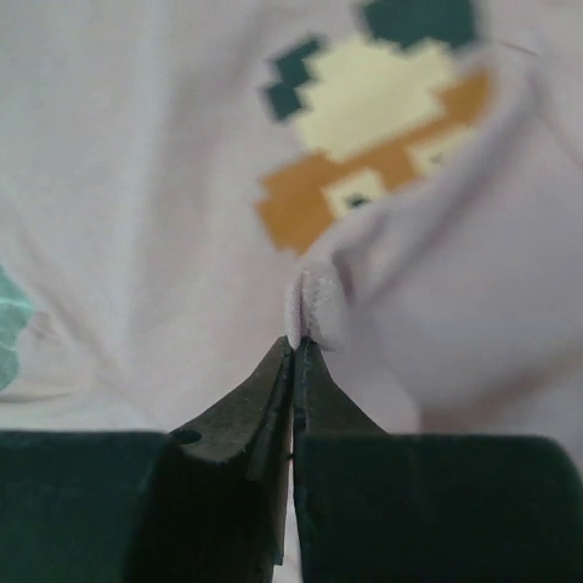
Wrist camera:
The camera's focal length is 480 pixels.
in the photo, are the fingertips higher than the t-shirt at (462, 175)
No.

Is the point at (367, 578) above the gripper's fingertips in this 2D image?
No.

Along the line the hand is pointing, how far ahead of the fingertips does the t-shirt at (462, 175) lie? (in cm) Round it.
Estimated 5 cm.

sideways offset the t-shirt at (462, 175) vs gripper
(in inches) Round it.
Should be 2 in to the right.

